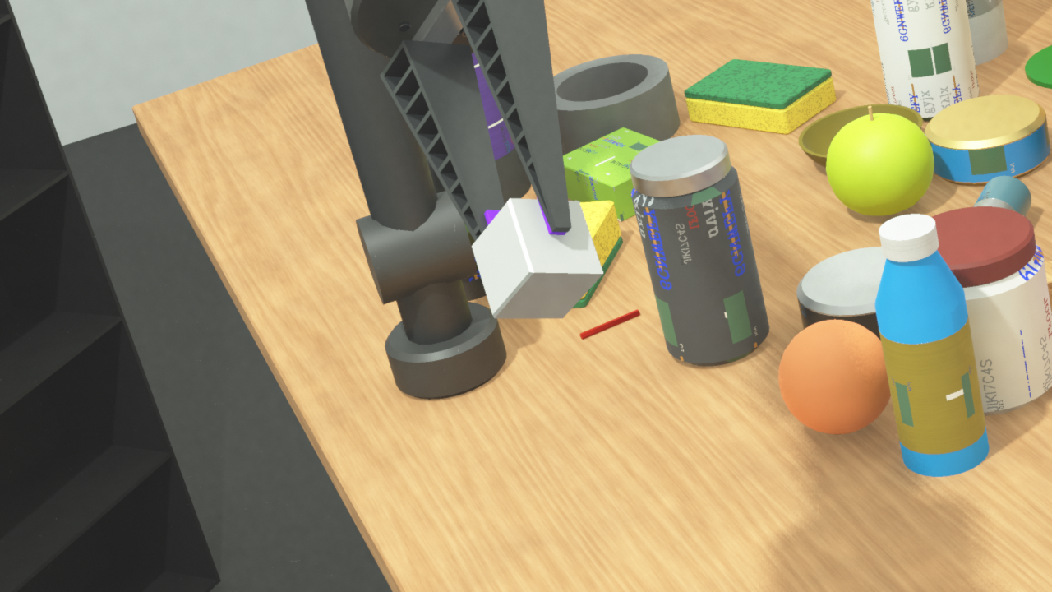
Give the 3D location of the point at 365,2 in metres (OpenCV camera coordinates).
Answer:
(-0.064, -0.117, 0.827)

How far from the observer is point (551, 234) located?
77.3cm

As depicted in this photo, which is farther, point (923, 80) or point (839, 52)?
point (839, 52)

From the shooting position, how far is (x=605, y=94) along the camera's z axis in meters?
1.72

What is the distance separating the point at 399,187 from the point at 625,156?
30.3 centimetres

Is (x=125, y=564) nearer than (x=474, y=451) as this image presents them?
No

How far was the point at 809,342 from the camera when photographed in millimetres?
1189

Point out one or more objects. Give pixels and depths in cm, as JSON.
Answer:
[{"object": "sponge", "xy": [760, 96], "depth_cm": 162.5}]

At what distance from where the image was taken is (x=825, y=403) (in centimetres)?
118.0

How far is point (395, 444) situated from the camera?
1.33 m

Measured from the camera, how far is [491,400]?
135.1 cm

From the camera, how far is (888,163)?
141.1cm

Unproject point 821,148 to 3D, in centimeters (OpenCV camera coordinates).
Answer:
(22.2, -11.1, 155.5)

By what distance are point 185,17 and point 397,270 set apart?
10.887 ft

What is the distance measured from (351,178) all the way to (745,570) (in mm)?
730

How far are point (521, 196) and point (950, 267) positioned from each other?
1.762ft

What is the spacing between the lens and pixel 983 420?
1.15 meters

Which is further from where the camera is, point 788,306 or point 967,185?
point 967,185
